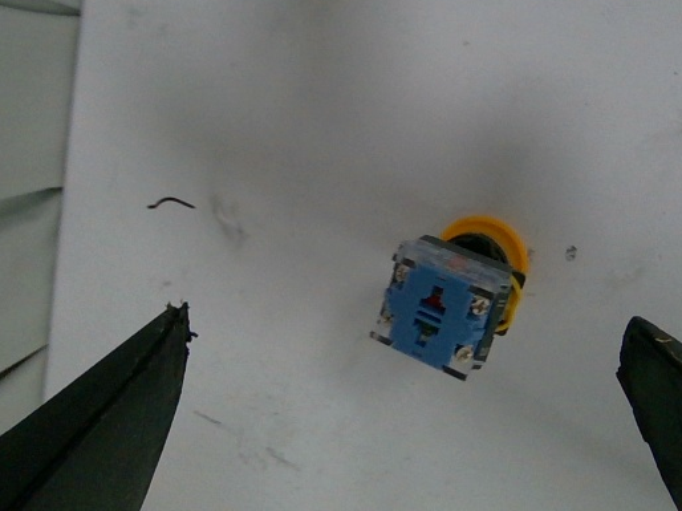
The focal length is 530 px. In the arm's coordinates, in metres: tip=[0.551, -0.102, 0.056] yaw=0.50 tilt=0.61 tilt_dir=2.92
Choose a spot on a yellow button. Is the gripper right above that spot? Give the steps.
Yellow button: pixel (446, 307)
Spot straight below the gripper: (517, 216)
Offset right in the image ≈ -0.007 m
Offset up in the image ≈ -0.017 m
Image right, in the arm's axes = (cos(yaw), sin(yaw)) = (cos(0.50), sin(0.50)) = (0.878, 0.479)
Image up, in the arm's axes = (-sin(yaw), cos(yaw)) = (-0.479, 0.878)
Move = offset right * image right + offset up * image up = -0.007 * (0.878, 0.479) + (-0.017) * (-0.479, 0.878) = (0.002, -0.018) m
New position = tip + move = (0.551, -0.102) + (0.002, -0.018) = (0.553, -0.120) m
Length of the move = sqrt(0.002^2 + (-0.018)^2) = 0.018 m
Lined up (within 0.02 m)? 0.018 < 0.02, so yes
